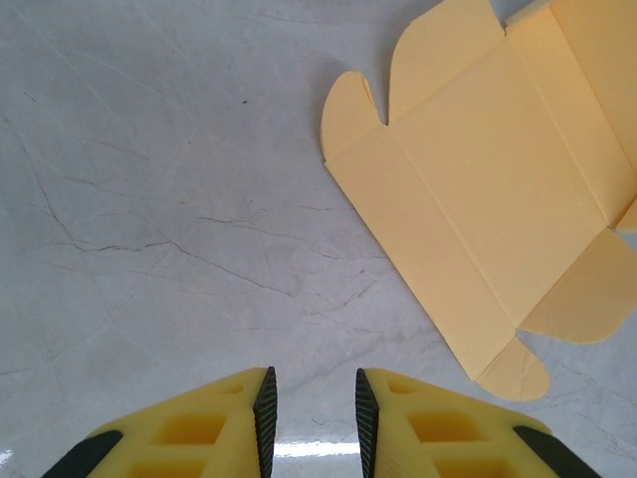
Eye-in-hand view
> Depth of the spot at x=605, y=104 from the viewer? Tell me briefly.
The spot at x=605, y=104 lies at roughly 25.3 cm from the camera.
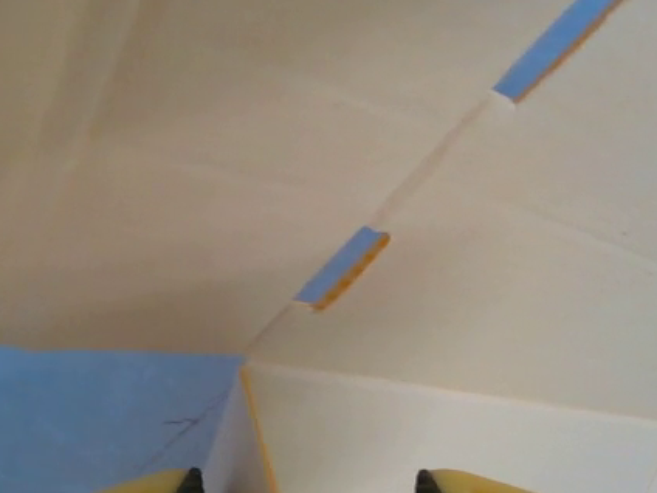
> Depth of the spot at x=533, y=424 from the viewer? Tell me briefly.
The spot at x=533, y=424 lies at roughly 15.1 cm from the camera.
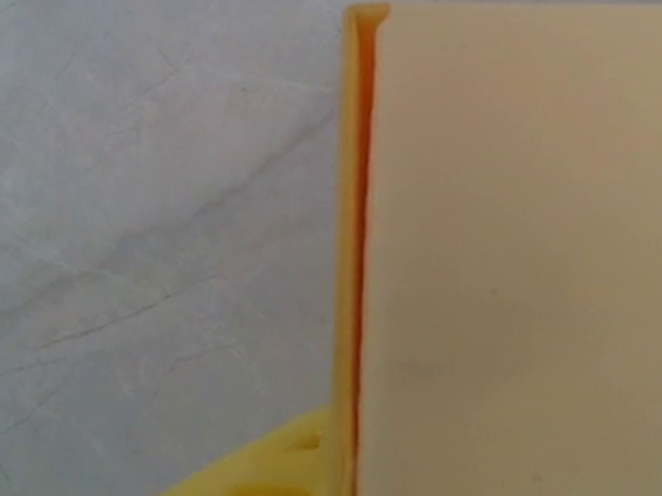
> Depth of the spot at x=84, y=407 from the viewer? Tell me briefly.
The spot at x=84, y=407 lies at roughly 15.7 cm from the camera.
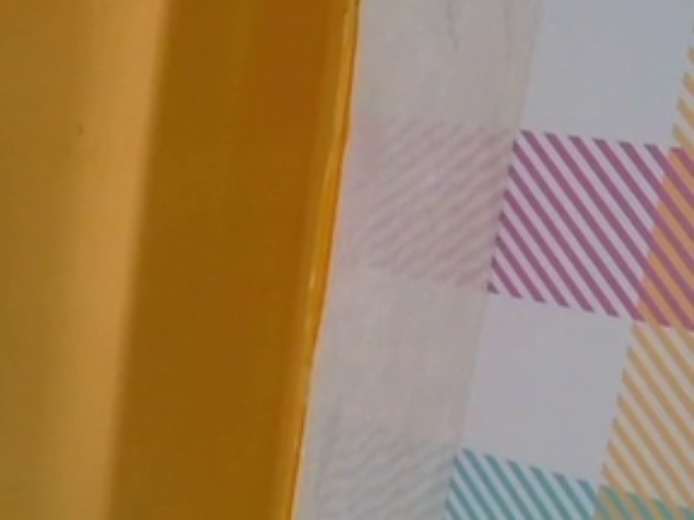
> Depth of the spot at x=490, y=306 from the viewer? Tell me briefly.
The spot at x=490, y=306 lies at roughly 52.3 cm from the camera.
